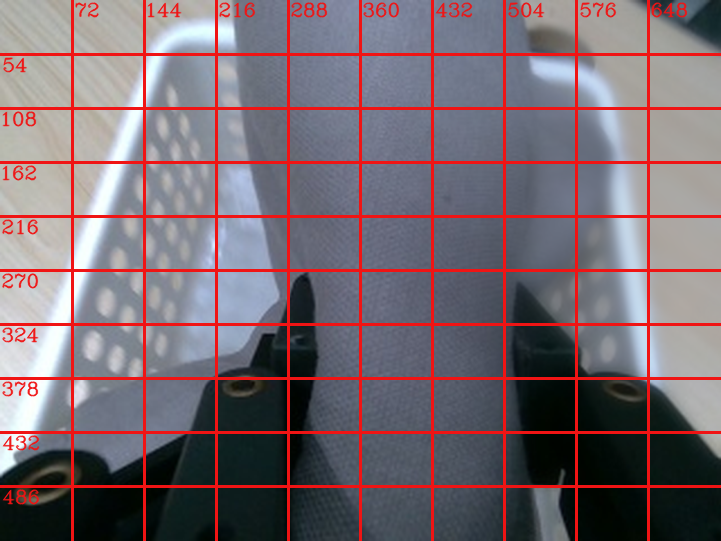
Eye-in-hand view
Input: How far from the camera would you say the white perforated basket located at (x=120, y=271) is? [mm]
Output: 160 mm
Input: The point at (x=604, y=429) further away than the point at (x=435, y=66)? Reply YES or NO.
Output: NO
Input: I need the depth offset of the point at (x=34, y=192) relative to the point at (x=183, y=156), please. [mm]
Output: 32 mm
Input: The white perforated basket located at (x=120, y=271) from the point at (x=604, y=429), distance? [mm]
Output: 148 mm
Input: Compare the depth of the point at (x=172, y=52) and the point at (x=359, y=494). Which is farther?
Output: The point at (x=172, y=52)
